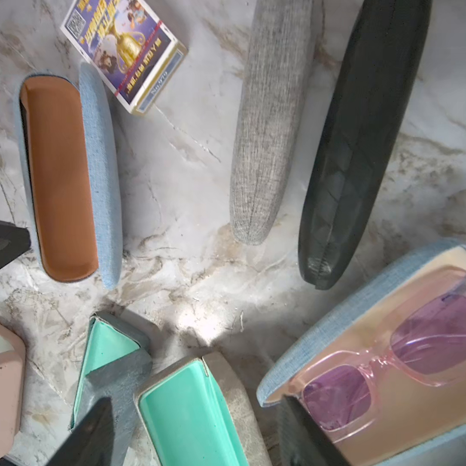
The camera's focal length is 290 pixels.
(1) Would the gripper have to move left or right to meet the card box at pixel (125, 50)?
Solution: left
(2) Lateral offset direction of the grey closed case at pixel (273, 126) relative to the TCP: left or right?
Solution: right
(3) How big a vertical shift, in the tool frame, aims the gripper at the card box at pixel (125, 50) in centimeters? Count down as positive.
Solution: -11.5
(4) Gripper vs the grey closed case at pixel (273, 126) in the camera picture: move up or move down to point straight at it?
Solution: up
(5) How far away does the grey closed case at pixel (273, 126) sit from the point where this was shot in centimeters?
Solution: 15.5
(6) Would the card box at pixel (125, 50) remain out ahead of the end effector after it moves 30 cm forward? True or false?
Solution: False.
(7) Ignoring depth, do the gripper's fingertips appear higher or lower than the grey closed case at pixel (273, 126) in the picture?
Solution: Lower.
